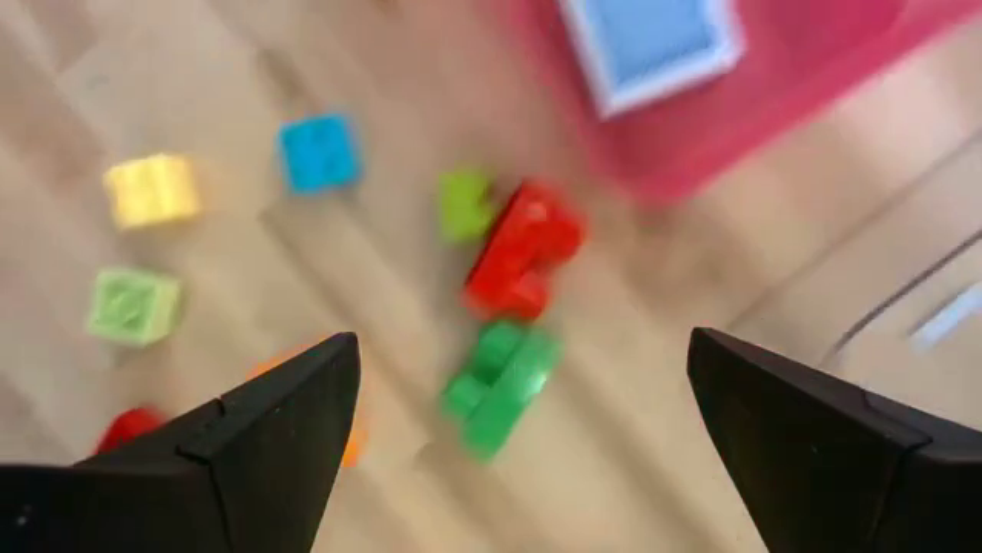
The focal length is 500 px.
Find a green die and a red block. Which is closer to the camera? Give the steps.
Green die: pixel (138, 294), depth ≈ 25.8 cm
Red block: pixel (537, 235), depth ≈ 22.8 cm
Depths: 22.8 < 25.8
Answer: red block
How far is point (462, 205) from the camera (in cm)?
22.9
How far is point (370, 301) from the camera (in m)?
0.27
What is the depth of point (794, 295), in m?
0.25
